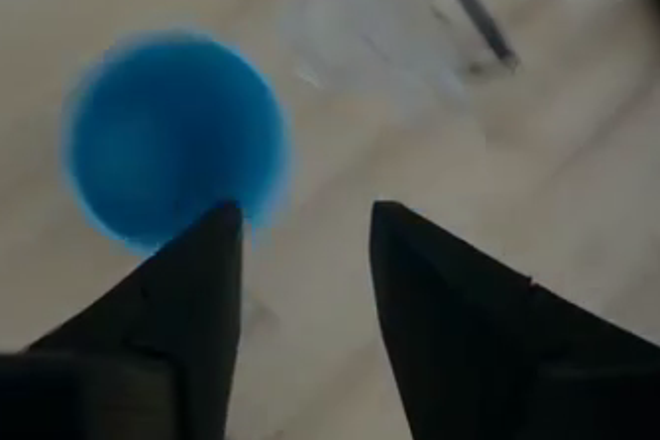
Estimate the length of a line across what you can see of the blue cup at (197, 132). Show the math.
Real size ≈ 7.6 cm
Edge pixels: (68, 164), (280, 112)
Size in pixels = sqrt((280 - 68)^2 + (164 - 112)^2) = 218 px
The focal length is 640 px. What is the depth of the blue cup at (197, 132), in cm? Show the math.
Depth = focal length * real size / size in pixels = 640 * 7.6 / 218 = 22.3 cm
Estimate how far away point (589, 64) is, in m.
0.608
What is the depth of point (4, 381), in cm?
3.4
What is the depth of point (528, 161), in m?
0.572
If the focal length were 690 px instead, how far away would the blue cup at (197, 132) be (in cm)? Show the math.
Depth = focal length * real size / size in pixels = 690 * 7.6 / 218 = 24.1 cm
